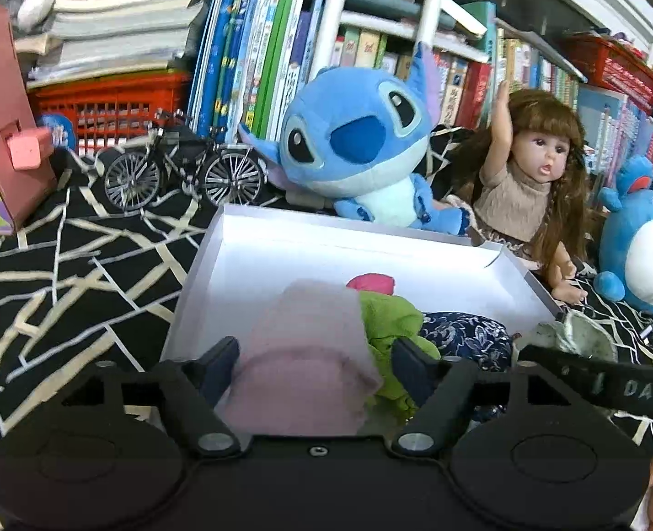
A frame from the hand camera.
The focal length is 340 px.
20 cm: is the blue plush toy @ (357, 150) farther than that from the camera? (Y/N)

Y

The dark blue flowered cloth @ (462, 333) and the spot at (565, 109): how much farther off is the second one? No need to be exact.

It's 8 cm deeper.

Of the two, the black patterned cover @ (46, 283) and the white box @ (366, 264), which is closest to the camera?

The black patterned cover sits closer.

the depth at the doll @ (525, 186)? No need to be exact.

That's 34 cm.

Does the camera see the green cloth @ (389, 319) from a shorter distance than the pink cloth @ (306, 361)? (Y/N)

N

